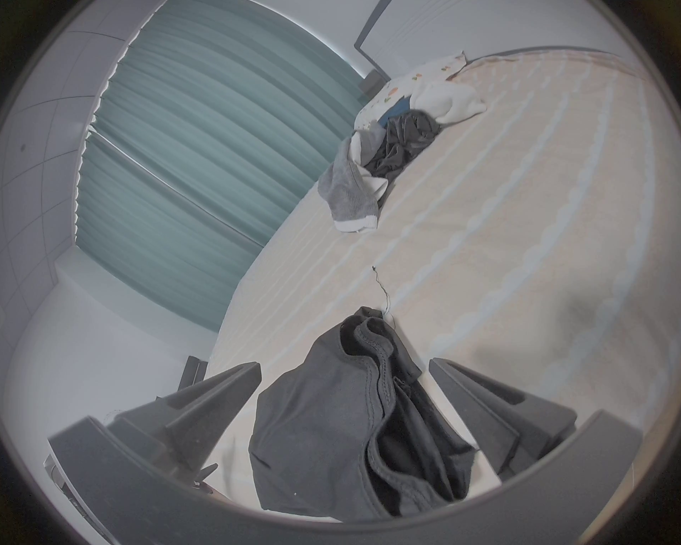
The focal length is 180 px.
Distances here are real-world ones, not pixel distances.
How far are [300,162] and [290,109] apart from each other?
0.434 meters

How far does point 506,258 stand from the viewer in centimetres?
13.2

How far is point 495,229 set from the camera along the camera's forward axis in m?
0.151

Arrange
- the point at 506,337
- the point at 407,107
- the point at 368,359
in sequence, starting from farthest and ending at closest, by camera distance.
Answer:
1. the point at 407,107
2. the point at 368,359
3. the point at 506,337

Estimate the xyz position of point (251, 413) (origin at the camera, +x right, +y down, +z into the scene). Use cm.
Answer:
(-19.2, 30.2, 31.4)

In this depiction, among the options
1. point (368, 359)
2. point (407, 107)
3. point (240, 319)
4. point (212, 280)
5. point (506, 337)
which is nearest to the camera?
point (506, 337)

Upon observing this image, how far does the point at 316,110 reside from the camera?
113.2cm

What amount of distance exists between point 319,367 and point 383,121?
50.1cm

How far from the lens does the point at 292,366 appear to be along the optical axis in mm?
293

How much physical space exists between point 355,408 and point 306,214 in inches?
30.21

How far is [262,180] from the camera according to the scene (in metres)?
1.376

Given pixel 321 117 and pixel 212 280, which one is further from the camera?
pixel 212 280

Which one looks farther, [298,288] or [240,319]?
[240,319]

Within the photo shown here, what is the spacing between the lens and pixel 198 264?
166.7 centimetres

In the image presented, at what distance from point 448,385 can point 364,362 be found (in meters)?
0.109

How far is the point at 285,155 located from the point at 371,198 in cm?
135.1

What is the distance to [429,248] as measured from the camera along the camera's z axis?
209 millimetres

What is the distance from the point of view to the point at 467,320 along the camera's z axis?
137 mm

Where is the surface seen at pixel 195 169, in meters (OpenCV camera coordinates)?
(-1.221, -0.869, 1.173)

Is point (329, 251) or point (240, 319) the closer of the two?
point (329, 251)

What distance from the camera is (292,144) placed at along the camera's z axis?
4.127ft

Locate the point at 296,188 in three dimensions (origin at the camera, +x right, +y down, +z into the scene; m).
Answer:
(-0.373, -0.716, 1.471)

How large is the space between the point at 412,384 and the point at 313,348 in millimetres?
136
